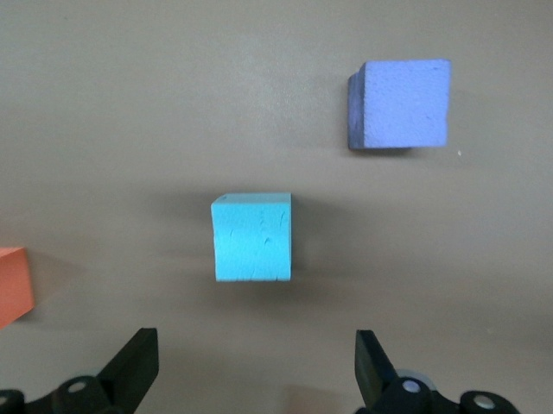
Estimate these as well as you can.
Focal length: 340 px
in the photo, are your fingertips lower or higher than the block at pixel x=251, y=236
lower
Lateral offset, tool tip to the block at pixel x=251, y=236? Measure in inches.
0.4 inches to the left
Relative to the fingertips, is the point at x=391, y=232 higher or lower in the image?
higher
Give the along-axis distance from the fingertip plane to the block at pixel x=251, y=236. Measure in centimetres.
8.9 centimetres
